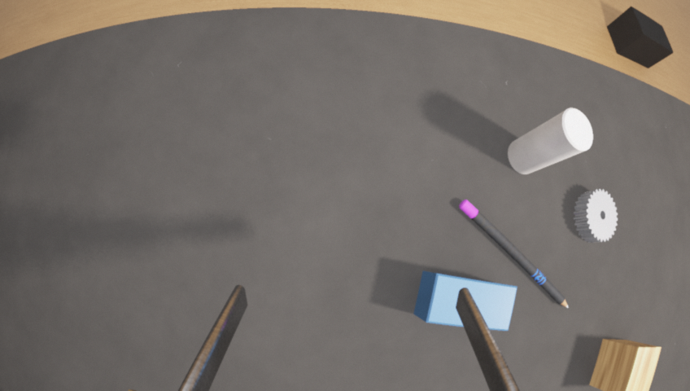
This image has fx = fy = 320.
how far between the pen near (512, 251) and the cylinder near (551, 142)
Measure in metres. My estimate is 0.086 metres.
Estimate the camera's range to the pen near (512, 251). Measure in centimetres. Close to 21.9 centimetres.
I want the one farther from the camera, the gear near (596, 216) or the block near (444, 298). The gear is the farther one.
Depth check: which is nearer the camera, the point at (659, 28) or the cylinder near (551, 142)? That would be the cylinder near (551, 142).
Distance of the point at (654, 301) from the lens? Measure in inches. About 9.1 inches from the camera.
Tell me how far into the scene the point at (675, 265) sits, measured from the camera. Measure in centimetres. I'd estimate 24.2 centimetres.
